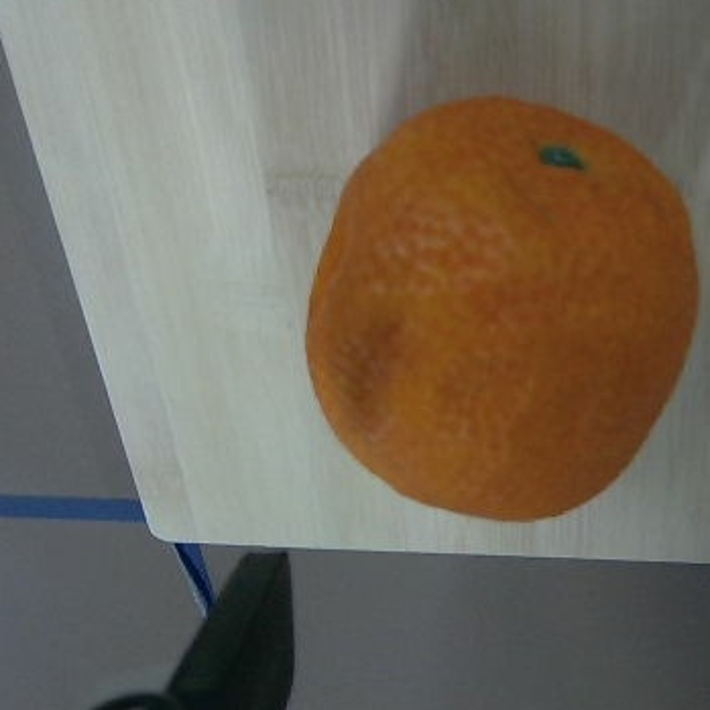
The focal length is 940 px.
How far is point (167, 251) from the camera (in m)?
0.221
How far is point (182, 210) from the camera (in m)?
0.215
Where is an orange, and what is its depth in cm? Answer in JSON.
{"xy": [503, 304], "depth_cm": 15.9}
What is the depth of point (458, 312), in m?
0.160
